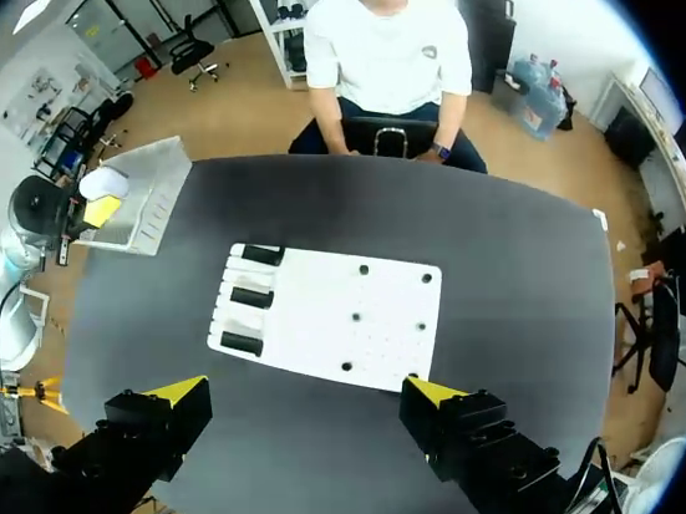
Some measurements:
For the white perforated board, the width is 0.156 meters.
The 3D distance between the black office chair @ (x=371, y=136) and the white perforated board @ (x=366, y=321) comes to 0.641 meters.
